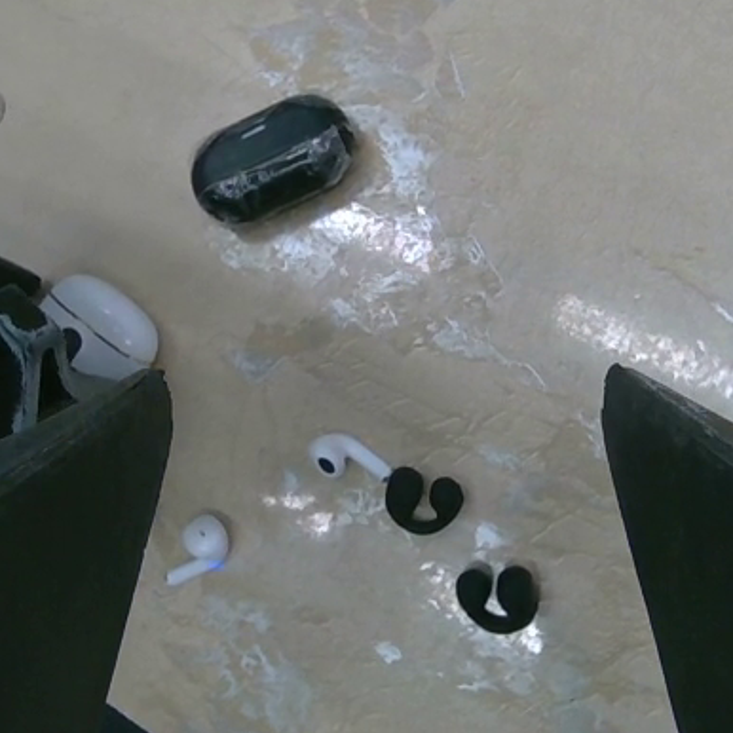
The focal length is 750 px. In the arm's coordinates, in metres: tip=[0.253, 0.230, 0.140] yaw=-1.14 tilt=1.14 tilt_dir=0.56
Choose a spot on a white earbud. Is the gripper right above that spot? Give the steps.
White earbud: at (206, 538)
Going straight down, the gripper lands at: (481, 428)
Offset right in the image ≈ -0.100 m
Offset up in the image ≈ -0.040 m
Image right, in the arm's axes = (cos(yaw), sin(yaw)) = (cos(-1.14), sin(-1.14)) = (0.418, -0.909)
Image up, in the arm's axes = (-sin(yaw), cos(yaw)) = (0.909, 0.418)
Move = offset right × image right + offset up × image up = -0.100 × (0.418, -0.909) + (-0.040) × (0.909, 0.418) = (-0.078, 0.074) m
Goal = tip + move = (0.253, 0.230) + (-0.078, 0.074) = (0.175, 0.304) m
Length of the move = √((-0.078)² + 0.074²) = 0.108 m
Lined up (within 0.02 m)? 0.108 ≥ 0.02, so no
